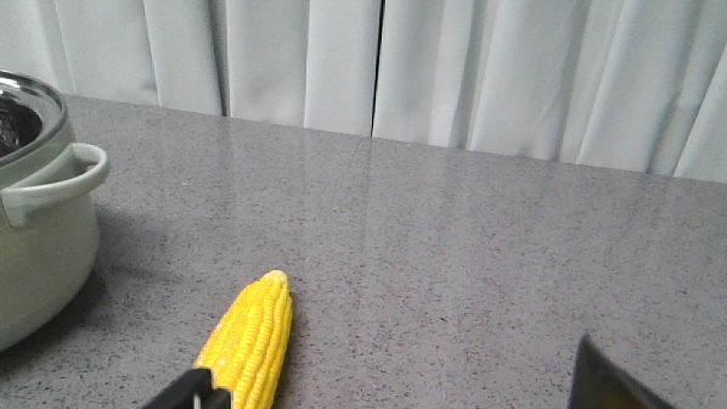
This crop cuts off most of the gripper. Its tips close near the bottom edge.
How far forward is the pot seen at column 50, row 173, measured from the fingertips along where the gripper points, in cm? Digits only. 26.2
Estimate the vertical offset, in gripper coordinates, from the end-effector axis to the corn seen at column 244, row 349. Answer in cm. down by 11.4
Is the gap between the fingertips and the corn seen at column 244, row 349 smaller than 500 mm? Yep
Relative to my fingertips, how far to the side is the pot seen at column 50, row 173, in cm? left by 21.0
